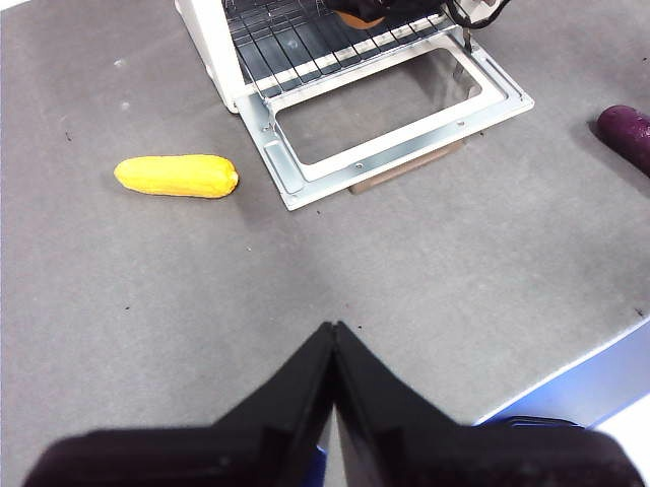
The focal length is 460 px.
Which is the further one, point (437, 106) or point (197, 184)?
point (437, 106)

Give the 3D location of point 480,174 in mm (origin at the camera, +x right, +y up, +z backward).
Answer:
(166, 79, -518)

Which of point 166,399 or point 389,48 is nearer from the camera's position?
point 166,399

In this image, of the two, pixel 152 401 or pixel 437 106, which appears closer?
pixel 152 401

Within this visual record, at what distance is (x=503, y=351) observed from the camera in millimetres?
433

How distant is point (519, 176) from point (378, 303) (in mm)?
218

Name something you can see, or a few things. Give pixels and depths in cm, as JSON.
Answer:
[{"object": "grey table", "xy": [153, 294], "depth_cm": 47.5}, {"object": "oven", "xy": [208, 36], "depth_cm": 43.5}]

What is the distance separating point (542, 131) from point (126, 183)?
1.564ft

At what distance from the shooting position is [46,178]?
21.40 inches

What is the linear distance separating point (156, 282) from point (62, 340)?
10.3 cm

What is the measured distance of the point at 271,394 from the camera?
0.09m

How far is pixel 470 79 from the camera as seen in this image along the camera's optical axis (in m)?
0.58

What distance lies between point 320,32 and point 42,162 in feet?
1.19

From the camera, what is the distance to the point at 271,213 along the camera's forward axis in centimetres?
51.0

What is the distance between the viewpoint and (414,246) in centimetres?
48.4

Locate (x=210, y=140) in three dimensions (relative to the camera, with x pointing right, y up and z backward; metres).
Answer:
(-0.147, 0.125, -0.557)

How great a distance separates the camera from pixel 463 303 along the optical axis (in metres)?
0.45

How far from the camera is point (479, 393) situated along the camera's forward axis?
0.42 meters
